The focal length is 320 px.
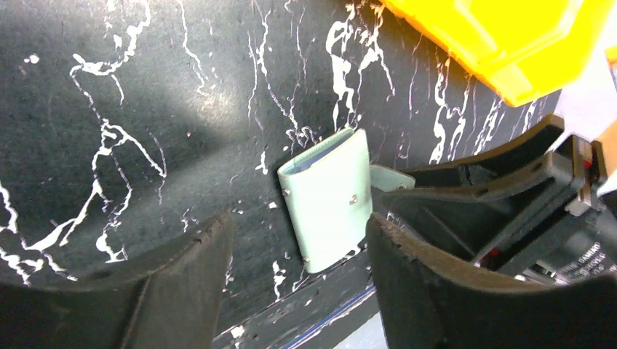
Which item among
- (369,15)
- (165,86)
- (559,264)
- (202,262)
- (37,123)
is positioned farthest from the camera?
(369,15)

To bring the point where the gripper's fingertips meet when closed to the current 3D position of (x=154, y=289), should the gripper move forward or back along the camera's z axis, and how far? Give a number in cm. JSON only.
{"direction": "back", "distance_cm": 7.8}

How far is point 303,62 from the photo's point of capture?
0.202 metres

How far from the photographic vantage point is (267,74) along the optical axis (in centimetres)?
18.9

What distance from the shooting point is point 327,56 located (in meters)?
0.211

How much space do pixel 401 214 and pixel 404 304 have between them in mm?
159

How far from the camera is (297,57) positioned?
0.650ft

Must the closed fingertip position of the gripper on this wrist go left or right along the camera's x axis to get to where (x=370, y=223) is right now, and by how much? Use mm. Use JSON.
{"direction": "right", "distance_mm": 32}

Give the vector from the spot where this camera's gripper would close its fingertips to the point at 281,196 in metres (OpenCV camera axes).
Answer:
(-0.014, -0.004, 0.082)

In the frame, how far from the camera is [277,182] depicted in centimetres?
22.4

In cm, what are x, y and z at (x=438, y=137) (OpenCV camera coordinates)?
(14.7, -4.3, 34.0)

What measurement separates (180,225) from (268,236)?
69 millimetres

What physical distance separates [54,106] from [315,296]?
0.844 ft

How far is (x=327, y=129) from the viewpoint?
9.27 inches

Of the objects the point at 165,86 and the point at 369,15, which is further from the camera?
the point at 369,15

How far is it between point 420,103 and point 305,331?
0.826ft

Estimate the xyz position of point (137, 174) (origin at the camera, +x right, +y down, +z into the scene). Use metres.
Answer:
(-0.087, -0.001, 0.164)

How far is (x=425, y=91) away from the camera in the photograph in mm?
295

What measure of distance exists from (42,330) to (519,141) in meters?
0.254

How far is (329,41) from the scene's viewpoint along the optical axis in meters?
0.208

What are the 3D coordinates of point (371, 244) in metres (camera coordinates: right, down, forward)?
(0.029, 0.029, 0.135)

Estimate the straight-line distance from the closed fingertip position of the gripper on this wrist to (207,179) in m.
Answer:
0.071

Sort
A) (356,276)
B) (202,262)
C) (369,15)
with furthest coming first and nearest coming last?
1. (356,276)
2. (369,15)
3. (202,262)

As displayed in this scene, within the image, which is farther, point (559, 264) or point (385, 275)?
point (559, 264)

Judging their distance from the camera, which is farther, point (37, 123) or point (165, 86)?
point (165, 86)

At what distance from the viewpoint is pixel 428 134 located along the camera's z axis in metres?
0.325

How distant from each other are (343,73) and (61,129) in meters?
0.171
